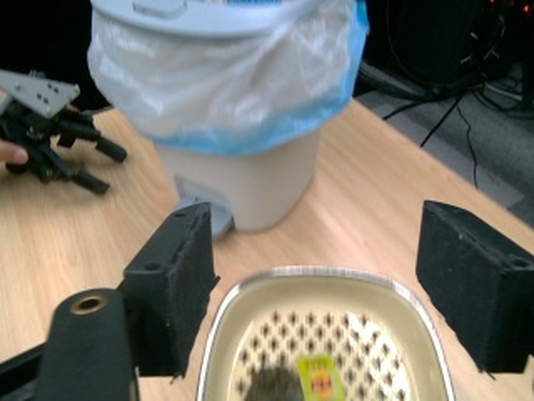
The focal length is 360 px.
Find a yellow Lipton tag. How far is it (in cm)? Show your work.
Pixel: (321, 380)
Edge pixels: (301, 377), (339, 377)
Apparent size = 339 − 301 = 38 px
Real size ≈ 2.5 cm
Distance from the camera = focal length × real size / apparent size = 360 × 2.5 / 38 = 23.7 cm
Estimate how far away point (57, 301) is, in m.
0.373
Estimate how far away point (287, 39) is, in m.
0.251
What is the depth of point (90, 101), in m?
1.453
